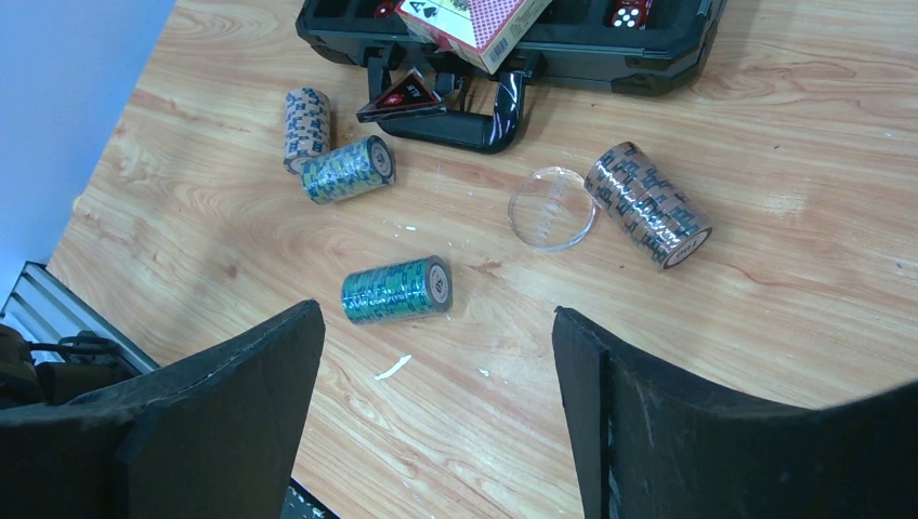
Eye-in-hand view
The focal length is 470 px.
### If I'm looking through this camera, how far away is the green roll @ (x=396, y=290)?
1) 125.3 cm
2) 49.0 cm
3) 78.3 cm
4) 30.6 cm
4)

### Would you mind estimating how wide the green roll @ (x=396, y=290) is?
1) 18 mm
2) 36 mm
2)

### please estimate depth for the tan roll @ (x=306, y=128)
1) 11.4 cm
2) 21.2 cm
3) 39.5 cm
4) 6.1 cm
3)

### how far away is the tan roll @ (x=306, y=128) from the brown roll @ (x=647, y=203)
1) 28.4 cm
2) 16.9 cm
1)

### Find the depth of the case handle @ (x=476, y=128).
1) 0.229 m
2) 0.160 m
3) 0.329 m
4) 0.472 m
3)

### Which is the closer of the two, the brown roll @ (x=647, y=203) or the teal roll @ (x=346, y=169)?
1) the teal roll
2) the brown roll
2)

